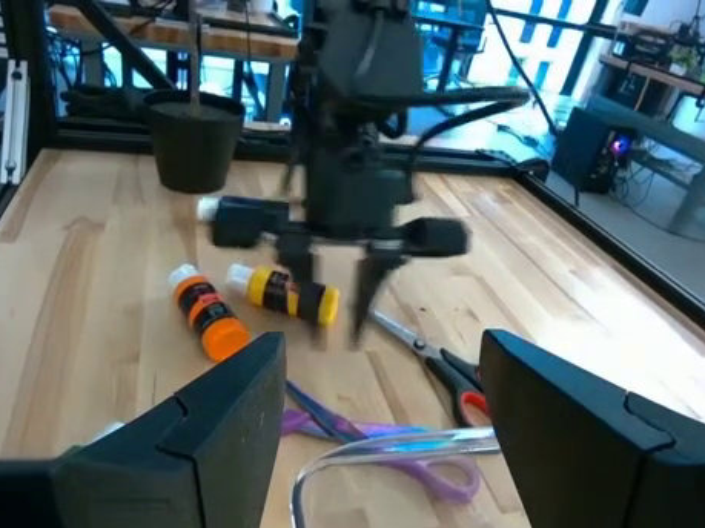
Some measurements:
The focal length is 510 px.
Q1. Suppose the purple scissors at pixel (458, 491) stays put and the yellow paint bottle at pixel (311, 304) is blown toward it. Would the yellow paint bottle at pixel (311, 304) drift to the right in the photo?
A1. yes

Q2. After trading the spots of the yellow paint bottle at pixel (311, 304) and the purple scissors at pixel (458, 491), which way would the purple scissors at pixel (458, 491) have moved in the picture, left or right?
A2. left

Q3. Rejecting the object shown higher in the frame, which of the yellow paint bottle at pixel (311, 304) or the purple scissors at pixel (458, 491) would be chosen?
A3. the purple scissors

